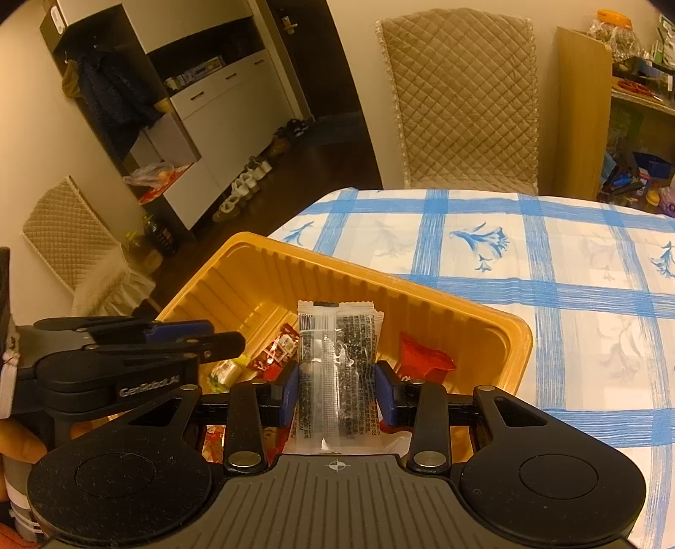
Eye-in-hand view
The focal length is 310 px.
Of the orange plastic tray @ <517, 338> and the spot at pixel <216, 405>, the one farther from the camera is the orange plastic tray @ <517, 338>.
The range from the camera to the spot at pixel <254, 322> is 30.4 centimeters.
Going straight from the spot at pixel <342, 32> to the spot at pixel <582, 203> covers 98.7 centimeters.
In camera coordinates, the spot at pixel <358, 104> has a depth of 251.0 centimeters.
The distance from the camera to the spot at pixel <342, 32> comes out to 81.0 centimeters.
The Euclidean distance from the spot at pixel <254, 322> to the orange plastic tray @ <517, 338> measures 23.7 centimeters.
